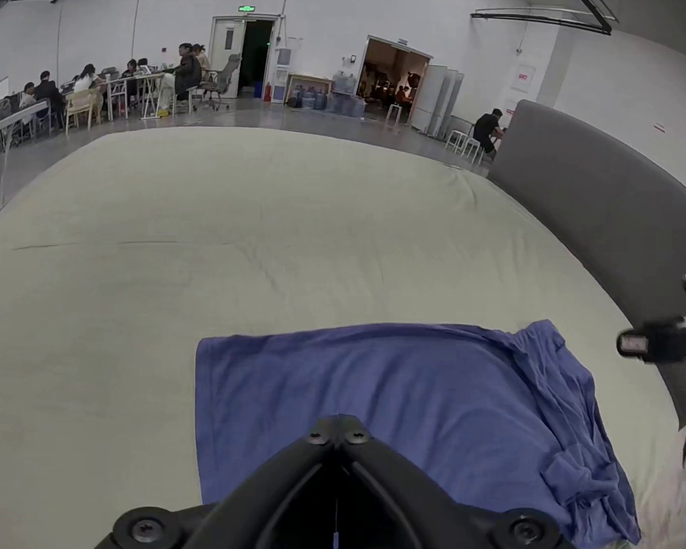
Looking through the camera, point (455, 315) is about 396 mm away.
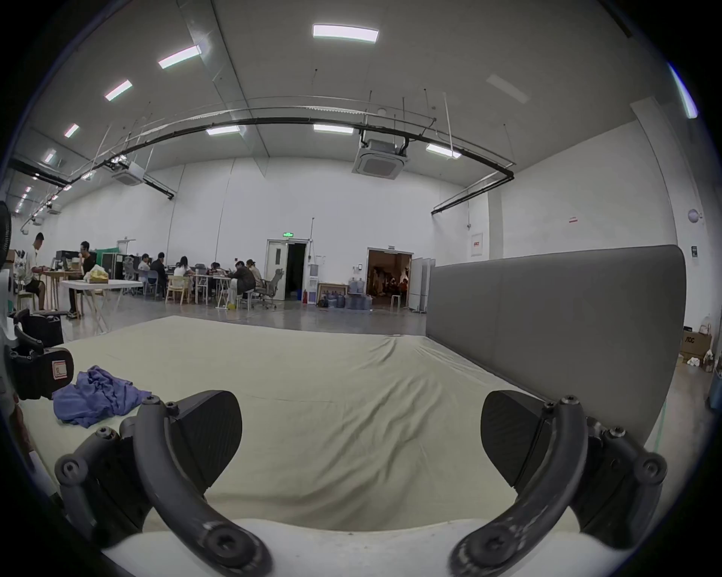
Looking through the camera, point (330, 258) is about 7143 mm away.
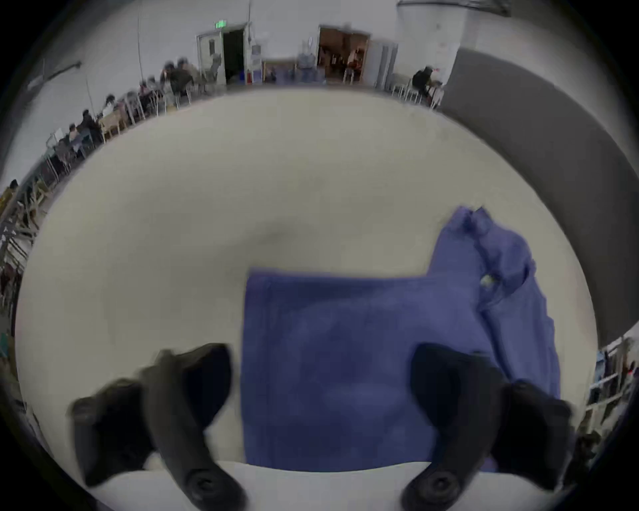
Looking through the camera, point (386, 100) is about 600 mm away.
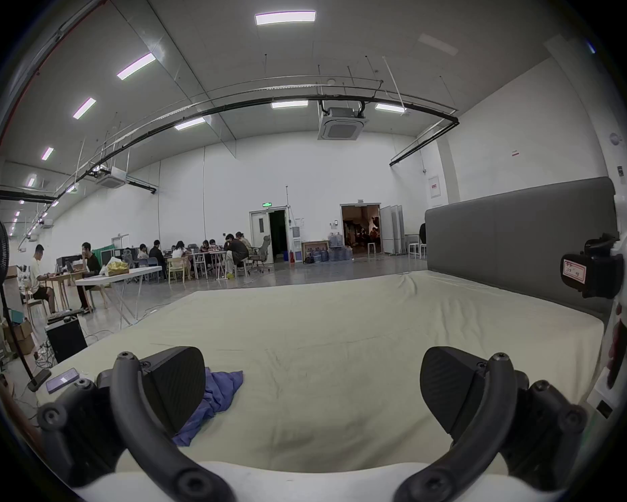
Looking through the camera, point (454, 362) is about 123 mm away.
